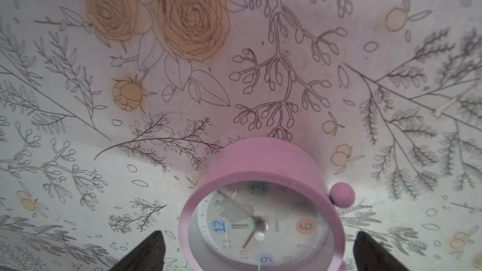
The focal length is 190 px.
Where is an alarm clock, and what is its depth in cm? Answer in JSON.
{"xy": [260, 232], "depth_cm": 10.6}
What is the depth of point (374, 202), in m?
0.124
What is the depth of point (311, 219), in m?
0.101
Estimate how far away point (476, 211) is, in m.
0.120
